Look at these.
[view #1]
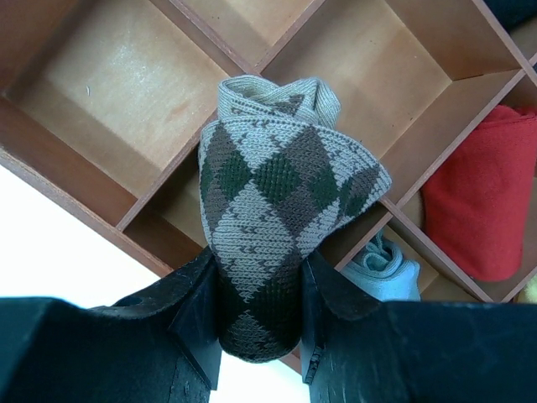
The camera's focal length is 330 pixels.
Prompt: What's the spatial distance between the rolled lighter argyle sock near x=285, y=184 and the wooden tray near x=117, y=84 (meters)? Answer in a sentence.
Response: Measured point to point, the rolled lighter argyle sock near x=285, y=184 and the wooden tray near x=117, y=84 are 0.114 metres apart.

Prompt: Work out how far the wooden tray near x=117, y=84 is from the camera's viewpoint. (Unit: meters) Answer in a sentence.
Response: The distance from the camera to the wooden tray near x=117, y=84 is 0.160 metres.

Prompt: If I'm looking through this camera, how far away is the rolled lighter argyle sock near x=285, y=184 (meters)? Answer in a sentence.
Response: In camera coordinates, the rolled lighter argyle sock near x=285, y=184 has a depth of 0.099 metres.

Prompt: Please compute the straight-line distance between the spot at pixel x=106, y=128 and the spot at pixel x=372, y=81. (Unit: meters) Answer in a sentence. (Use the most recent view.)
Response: A string stretched from the spot at pixel x=106, y=128 to the spot at pixel x=372, y=81 would measure 0.140 metres.

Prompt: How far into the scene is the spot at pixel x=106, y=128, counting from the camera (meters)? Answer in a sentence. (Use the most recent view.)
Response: Along the camera's viewing axis, the spot at pixel x=106, y=128 is 0.164 metres out.

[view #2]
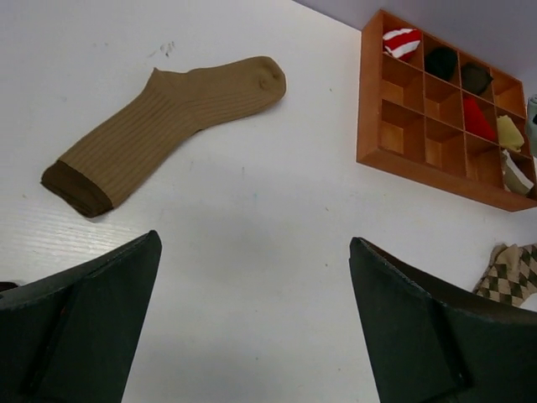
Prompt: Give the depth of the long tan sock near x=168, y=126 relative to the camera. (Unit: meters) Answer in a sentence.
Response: The depth at the long tan sock near x=168, y=126 is 0.385 metres.

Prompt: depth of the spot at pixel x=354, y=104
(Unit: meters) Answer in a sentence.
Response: As far as I can tell, the spot at pixel x=354, y=104 is 0.520 metres from the camera.

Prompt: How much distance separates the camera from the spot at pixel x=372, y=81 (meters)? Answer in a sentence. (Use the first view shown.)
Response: From the lens, the spot at pixel x=372, y=81 is about 0.177 metres away.

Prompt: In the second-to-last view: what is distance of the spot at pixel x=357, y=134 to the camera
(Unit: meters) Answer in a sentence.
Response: The depth of the spot at pixel x=357, y=134 is 0.183 metres.

